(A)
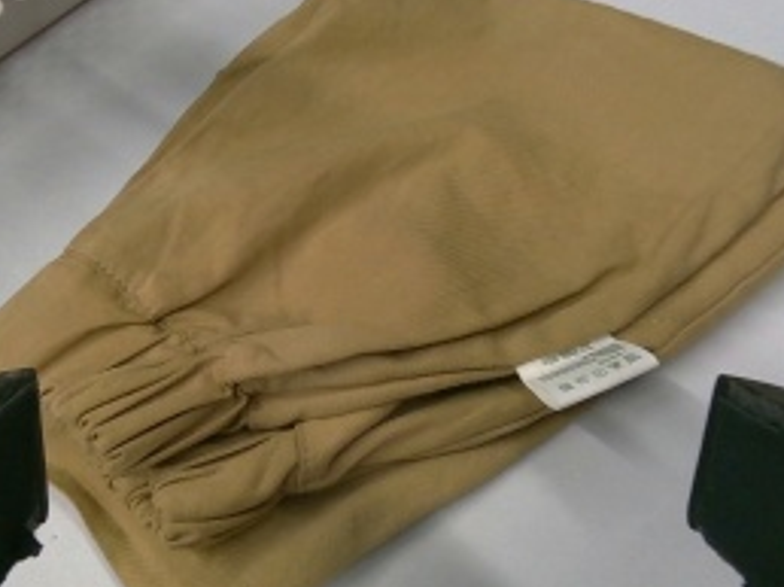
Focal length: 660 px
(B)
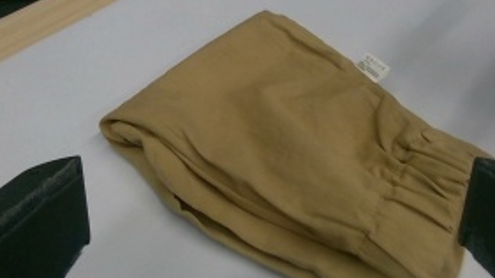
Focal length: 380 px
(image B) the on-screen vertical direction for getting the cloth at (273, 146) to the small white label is up
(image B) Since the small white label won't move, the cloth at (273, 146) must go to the right in the image to meet it.
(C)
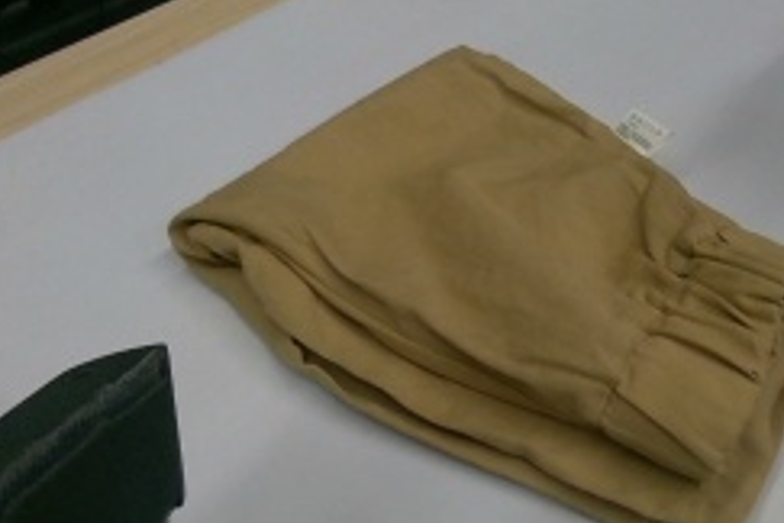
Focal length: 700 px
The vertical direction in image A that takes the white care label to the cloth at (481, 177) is up.
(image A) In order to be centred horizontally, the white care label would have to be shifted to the left.
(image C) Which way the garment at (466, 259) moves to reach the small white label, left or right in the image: right.
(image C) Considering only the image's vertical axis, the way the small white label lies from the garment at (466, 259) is up.
